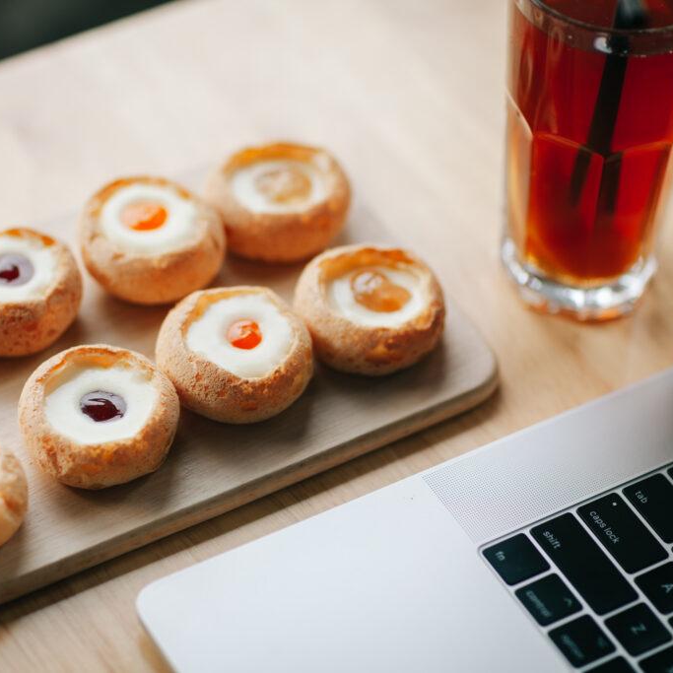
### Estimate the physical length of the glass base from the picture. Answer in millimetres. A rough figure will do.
55

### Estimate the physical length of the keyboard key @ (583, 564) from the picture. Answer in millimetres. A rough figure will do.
41

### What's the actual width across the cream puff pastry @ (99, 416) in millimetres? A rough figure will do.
61

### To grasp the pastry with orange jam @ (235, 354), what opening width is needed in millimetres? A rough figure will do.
62

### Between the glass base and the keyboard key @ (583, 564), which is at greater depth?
glass base

